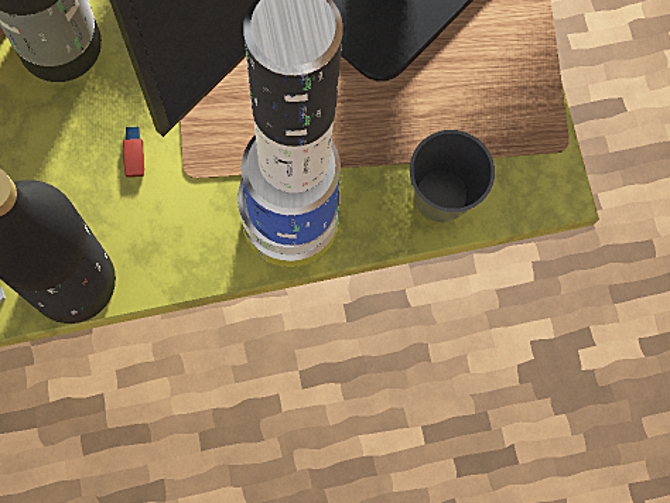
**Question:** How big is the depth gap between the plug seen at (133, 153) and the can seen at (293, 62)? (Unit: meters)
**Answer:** 0.444 m

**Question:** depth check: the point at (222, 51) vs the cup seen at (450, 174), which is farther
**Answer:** The cup seen at (450, 174)

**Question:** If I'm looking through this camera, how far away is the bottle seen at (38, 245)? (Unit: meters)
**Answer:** 0.856 m

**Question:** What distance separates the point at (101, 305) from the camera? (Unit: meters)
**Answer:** 1.052 m

